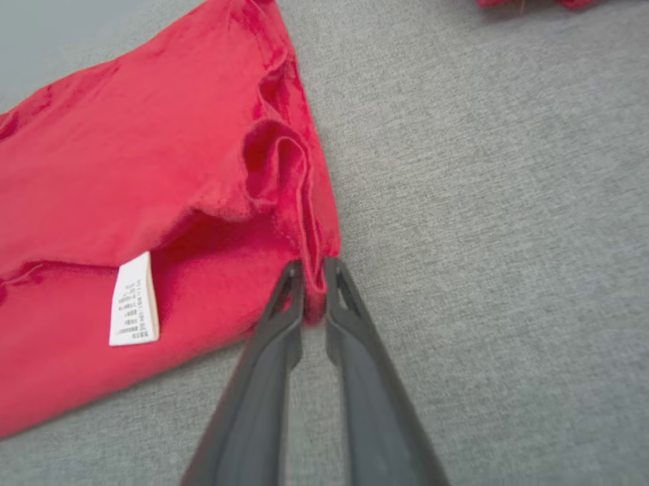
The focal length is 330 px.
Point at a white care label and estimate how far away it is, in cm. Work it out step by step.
Position in the image: (135, 309)
Opposite edges: (133, 259), (133, 343)
Apparent size = 343 - 259 = 84 px
Physical size ~ 3.5 cm
Depth = focal length * physical size / apparent size = 330 * 3.5 / 84 = 13.8 cm
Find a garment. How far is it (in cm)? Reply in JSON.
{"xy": [156, 156], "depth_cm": 17.7}
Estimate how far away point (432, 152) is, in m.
0.140
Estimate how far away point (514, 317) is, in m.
0.110
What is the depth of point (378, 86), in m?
0.162
